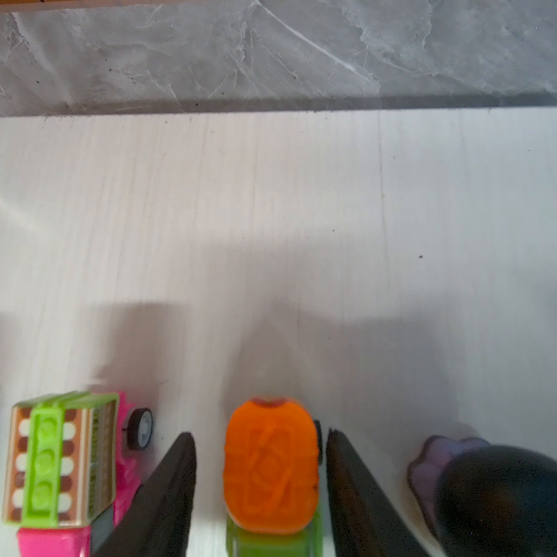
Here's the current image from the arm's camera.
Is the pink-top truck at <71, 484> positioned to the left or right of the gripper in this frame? left
